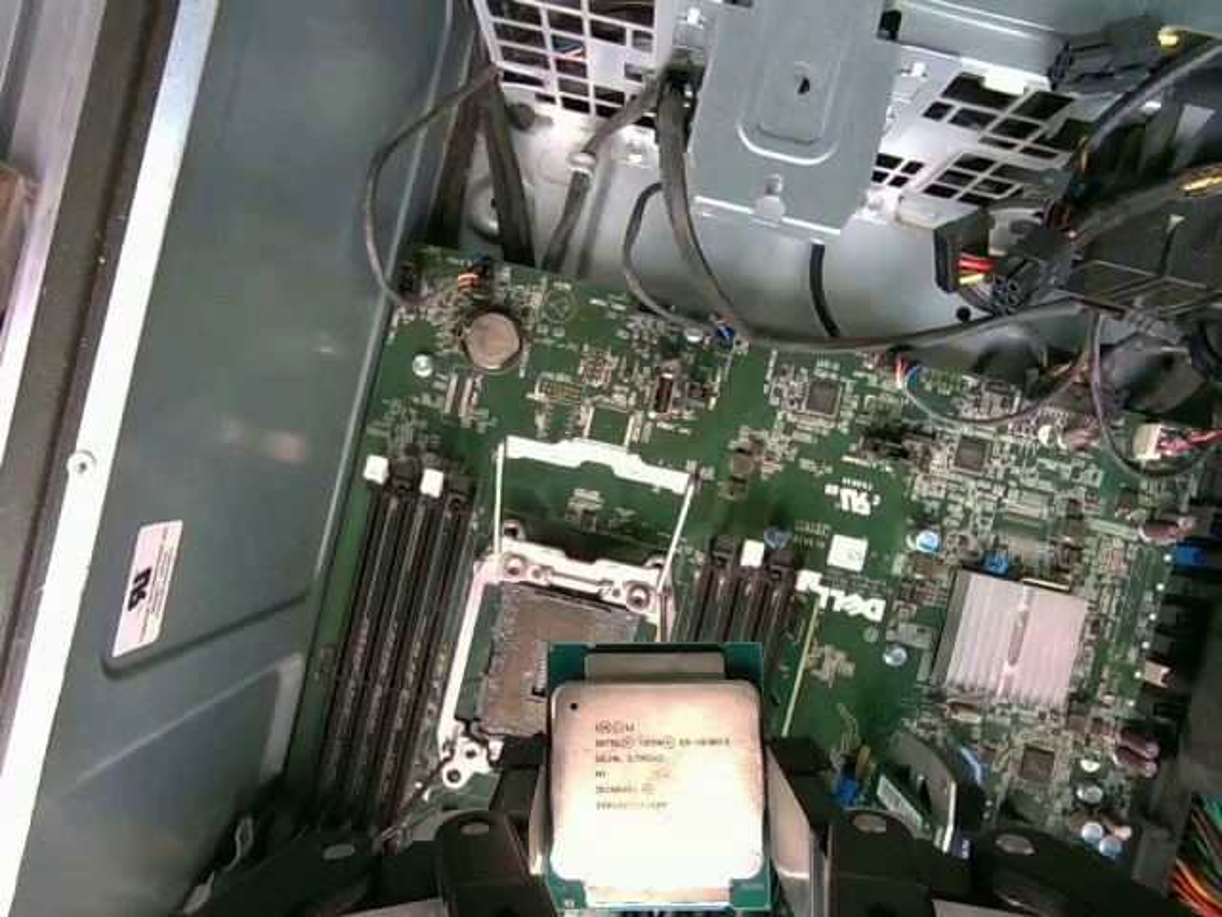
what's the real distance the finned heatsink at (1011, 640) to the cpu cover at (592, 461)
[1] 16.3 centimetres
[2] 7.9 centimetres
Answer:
[1] 16.3 centimetres
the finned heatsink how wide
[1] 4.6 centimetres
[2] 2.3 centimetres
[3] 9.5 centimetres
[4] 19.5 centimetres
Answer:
[1] 4.6 centimetres
